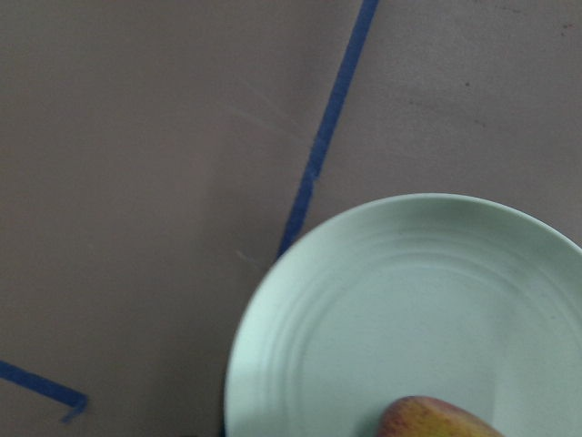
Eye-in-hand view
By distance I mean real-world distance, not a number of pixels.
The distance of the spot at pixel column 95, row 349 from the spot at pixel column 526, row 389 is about 0.26 metres.
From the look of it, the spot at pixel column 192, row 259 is 0.27 metres from the camera.
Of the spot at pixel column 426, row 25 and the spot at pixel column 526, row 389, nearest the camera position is the spot at pixel column 526, row 389.
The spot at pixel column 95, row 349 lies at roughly 0.27 metres from the camera.
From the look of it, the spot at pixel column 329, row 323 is 0.25 metres from the camera.
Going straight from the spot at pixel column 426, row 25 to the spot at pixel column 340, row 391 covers 0.24 metres.
